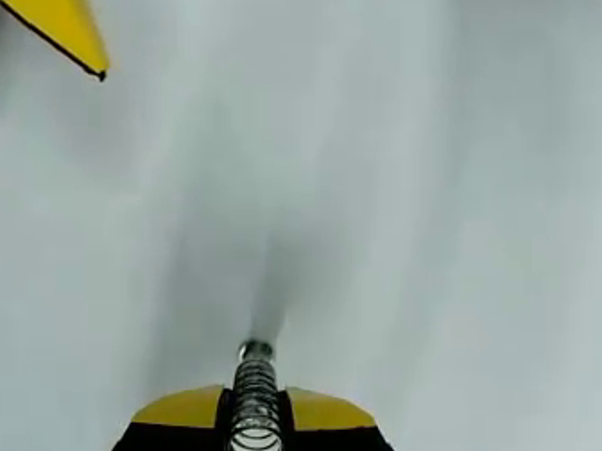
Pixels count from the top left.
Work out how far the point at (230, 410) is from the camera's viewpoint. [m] About 0.096 meters.
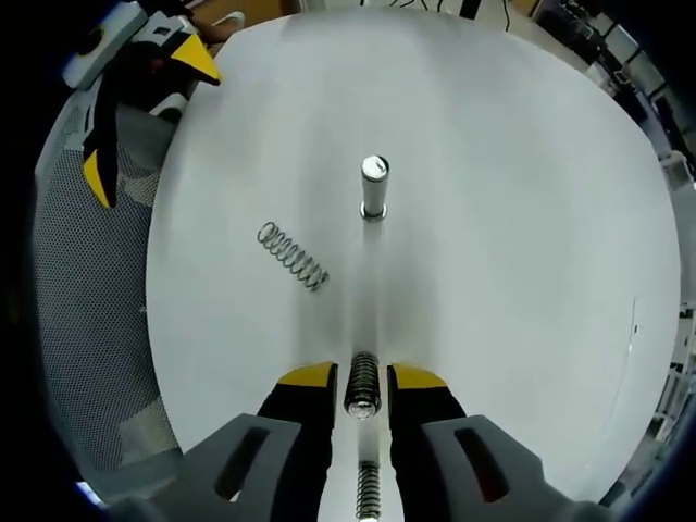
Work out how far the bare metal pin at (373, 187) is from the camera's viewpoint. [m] About 0.098 meters.
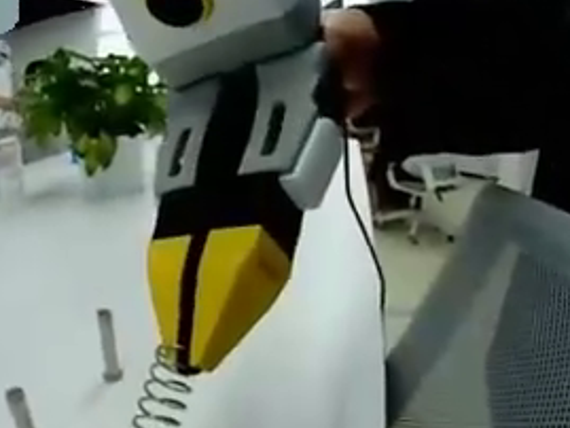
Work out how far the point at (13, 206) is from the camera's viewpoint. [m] About 0.852 meters.
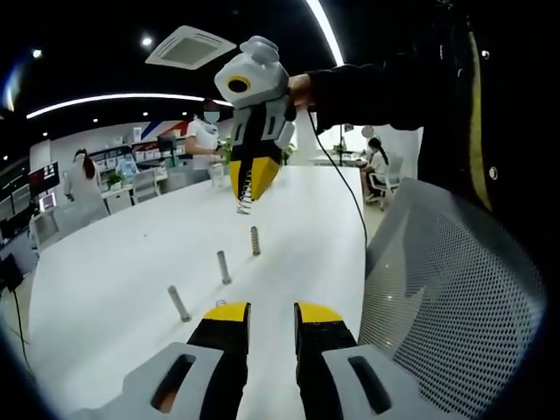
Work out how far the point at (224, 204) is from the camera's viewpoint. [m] About 0.734 meters.
